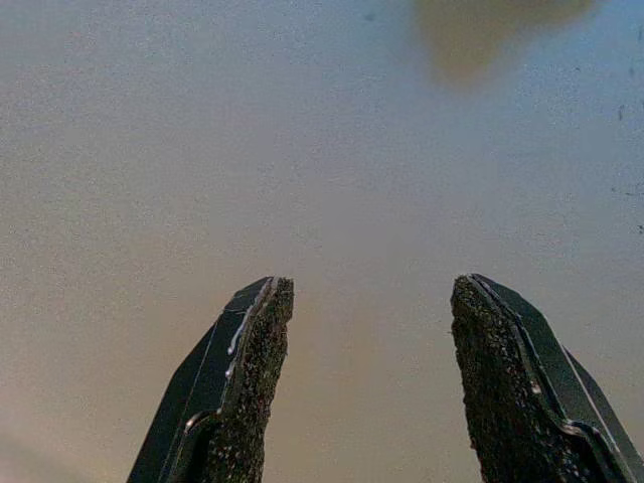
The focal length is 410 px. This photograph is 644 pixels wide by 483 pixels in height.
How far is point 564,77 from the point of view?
0.15m

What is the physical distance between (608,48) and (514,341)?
125mm

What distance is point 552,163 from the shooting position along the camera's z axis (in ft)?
0.56

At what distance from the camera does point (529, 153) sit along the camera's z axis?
16.9 cm

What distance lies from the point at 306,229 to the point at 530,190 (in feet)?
0.33

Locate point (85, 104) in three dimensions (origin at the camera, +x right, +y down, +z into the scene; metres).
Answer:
(-0.102, -0.058, 0.172)

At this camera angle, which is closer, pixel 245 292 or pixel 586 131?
pixel 245 292

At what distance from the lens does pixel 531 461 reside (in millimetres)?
68

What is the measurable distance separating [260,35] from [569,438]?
6.09 inches

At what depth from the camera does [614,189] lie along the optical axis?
17.5cm

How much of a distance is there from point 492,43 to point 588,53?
0.03m

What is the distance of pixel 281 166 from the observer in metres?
0.18

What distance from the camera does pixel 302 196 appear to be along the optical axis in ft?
0.60

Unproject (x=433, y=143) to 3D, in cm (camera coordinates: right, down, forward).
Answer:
(4.5, -4.0, 17.0)

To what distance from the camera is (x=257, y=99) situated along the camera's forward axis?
168mm

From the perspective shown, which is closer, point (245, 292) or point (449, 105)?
point (245, 292)

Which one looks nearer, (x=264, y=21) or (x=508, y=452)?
(x=508, y=452)

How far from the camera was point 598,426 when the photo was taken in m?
0.07

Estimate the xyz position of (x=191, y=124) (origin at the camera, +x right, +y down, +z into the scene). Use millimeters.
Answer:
(-57, -50, 174)

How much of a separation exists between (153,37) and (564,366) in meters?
0.17

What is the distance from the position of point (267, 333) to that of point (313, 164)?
0.10m
